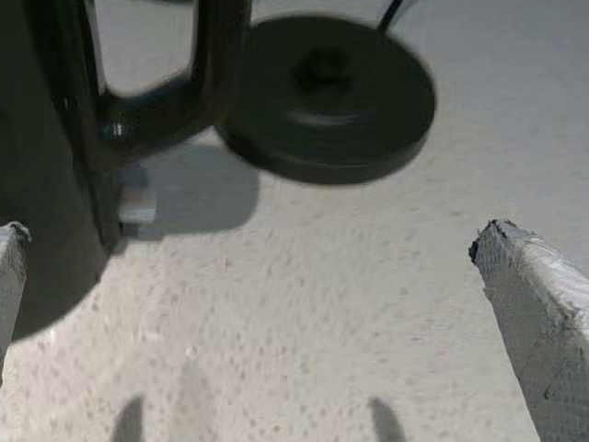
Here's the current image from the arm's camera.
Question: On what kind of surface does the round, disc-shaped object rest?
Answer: The round, disc-shaped object rests on a pale, speckled surface.

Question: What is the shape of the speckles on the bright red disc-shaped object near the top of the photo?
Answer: The disc-shaped object is not bright red with speckles; it is plain and dark, nearly black.

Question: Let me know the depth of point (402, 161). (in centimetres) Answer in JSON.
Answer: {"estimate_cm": 37}

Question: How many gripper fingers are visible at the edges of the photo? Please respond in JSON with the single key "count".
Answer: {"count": 2}

